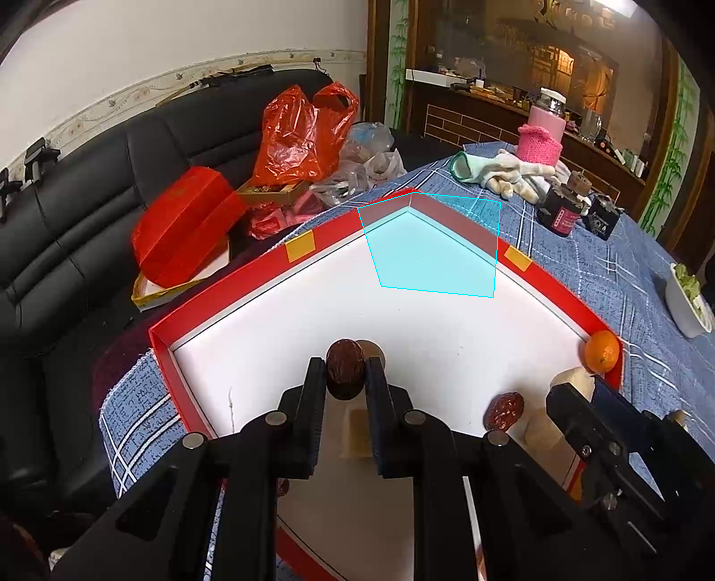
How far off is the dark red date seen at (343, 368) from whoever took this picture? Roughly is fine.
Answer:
11 cm.
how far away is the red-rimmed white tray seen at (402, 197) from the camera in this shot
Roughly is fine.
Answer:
26 cm.
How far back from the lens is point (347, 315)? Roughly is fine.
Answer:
19 cm.
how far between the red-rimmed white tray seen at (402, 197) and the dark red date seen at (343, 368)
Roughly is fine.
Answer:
20 cm.
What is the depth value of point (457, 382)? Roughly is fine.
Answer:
15 cm.
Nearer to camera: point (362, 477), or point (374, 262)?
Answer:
Point (362, 477).
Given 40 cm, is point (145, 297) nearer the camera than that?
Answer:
No.
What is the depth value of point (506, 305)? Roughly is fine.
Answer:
20 cm.
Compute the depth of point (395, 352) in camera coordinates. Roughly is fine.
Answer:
17 cm.
